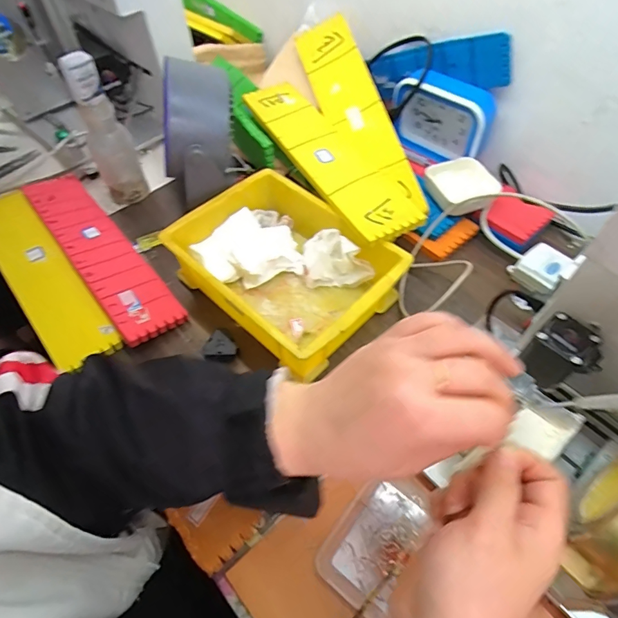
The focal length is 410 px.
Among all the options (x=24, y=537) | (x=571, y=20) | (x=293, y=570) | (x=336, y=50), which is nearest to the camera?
(x=24, y=537)

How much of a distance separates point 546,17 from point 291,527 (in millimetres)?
612

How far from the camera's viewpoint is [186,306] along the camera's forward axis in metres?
0.536

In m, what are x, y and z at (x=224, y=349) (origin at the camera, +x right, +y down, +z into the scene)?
(-0.092, 0.044, 0.450)

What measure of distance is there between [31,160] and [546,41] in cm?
77.8

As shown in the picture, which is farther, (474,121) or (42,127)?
(42,127)

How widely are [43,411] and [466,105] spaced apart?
0.573 m

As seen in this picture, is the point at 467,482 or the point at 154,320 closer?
the point at 467,482

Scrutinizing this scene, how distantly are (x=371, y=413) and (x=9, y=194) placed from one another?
0.663 meters

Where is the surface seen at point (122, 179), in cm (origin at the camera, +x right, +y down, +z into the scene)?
(-27.3, -18.9, 60.3)

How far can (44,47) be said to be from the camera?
71.3 cm

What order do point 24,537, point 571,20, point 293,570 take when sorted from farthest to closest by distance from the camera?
1. point 571,20
2. point 293,570
3. point 24,537

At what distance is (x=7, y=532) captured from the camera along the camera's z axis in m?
0.204

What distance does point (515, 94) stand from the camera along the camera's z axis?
0.526 m

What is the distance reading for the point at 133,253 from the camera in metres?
0.556

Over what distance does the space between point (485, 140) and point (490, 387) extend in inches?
18.35

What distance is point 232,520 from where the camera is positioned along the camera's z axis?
0.357 m

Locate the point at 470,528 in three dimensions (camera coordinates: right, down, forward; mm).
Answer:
(84, 114, 214)

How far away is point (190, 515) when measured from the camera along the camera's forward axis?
0.364 m

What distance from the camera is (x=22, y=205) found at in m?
0.591

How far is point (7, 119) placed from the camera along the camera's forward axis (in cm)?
76.8

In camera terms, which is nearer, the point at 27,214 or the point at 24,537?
the point at 24,537

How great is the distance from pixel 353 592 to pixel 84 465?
0.237 metres
